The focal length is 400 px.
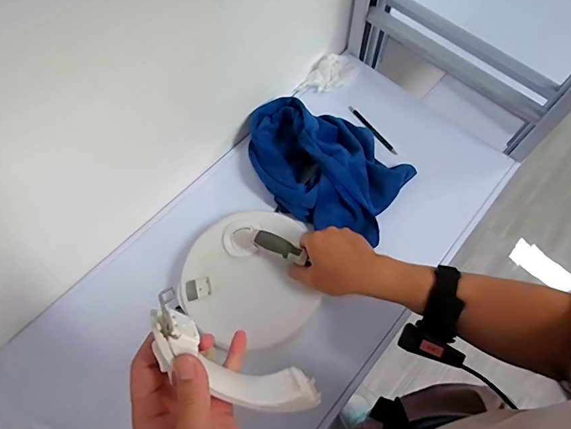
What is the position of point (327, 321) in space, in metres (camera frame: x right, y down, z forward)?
(0.061, 0.149, 0.580)

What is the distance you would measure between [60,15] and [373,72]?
0.568 m

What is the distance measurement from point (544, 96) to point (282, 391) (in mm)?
639

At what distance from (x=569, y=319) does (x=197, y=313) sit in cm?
44.2

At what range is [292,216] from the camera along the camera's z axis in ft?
2.177

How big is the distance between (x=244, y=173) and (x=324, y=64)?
269 millimetres

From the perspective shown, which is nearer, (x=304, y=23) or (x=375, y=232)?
(x=375, y=232)

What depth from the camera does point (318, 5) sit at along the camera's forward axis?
70.2cm

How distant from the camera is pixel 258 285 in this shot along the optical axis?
0.593 metres

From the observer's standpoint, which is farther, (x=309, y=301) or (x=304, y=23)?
(x=304, y=23)

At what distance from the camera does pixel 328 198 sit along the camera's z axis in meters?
0.638

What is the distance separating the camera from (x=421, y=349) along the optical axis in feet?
1.537

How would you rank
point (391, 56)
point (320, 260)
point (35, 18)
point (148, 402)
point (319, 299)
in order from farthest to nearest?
point (391, 56)
point (35, 18)
point (319, 299)
point (320, 260)
point (148, 402)

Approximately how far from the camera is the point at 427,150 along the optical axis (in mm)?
814

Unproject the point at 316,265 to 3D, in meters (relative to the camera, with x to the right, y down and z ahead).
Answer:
(0.042, 0.064, 0.522)

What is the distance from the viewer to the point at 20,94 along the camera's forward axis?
0.657 metres

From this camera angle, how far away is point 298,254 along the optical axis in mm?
563

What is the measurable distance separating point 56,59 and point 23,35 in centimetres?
5.3

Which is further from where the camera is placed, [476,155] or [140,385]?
[476,155]

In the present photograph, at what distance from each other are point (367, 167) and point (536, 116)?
301mm

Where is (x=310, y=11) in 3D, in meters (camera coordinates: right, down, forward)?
(0.046, -0.367, 0.705)

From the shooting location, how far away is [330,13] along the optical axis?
2.371 feet

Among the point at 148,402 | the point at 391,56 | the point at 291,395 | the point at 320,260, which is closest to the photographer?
the point at 148,402
